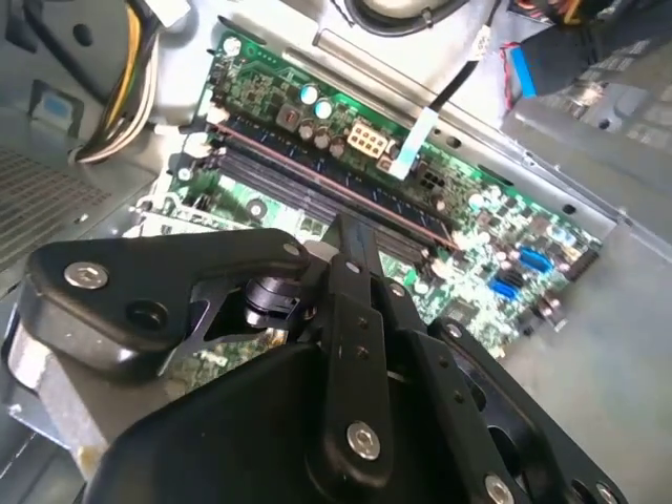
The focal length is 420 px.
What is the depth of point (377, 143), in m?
0.212
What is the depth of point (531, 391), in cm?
25.7
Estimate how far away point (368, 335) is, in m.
0.089
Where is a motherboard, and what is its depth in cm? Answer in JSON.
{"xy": [290, 154], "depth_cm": 20.1}
